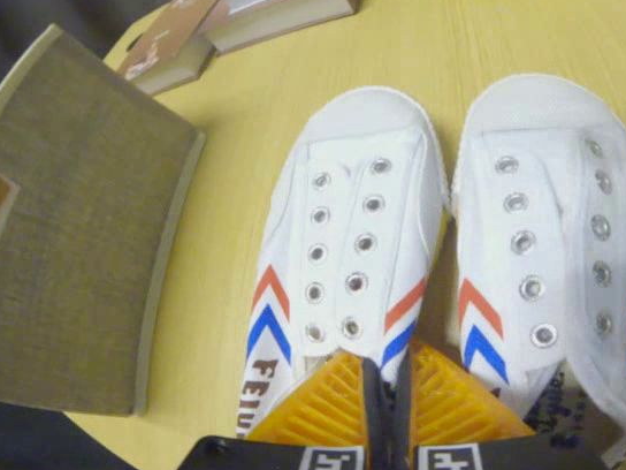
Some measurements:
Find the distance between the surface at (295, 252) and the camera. ~164 mm.
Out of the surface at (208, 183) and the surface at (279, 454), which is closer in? The surface at (279, 454).
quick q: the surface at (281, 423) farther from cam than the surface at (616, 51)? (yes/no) No.
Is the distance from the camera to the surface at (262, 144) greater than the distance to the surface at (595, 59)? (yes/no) Yes.
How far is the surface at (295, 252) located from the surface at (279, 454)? ~103 mm.
